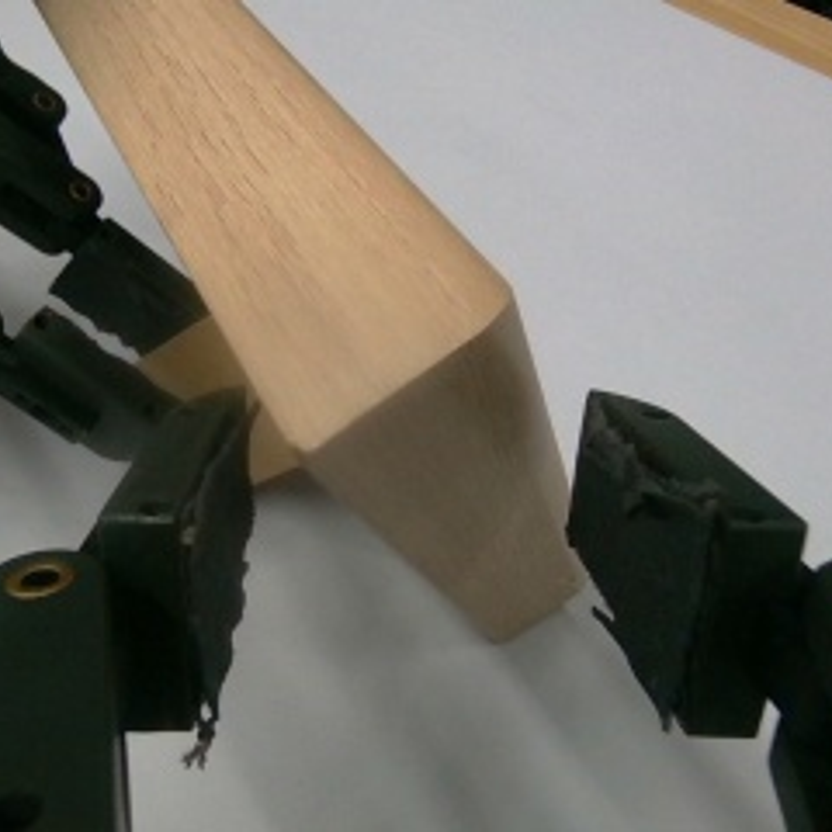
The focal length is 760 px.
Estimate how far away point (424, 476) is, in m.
0.098
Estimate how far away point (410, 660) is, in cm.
17.6
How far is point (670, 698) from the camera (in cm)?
7.8
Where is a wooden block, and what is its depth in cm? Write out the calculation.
Pixel: (358, 299)
Edges: (233, 344), (441, 219)
Span in the image = sqrt((441 - 233)^2 + (344 - 219)^2) = 243 px
Actual span ≈ 2.9 cm
Depth = focal length * actual span / span in the image = 760 * 2.9 / 243 = 9.1 cm
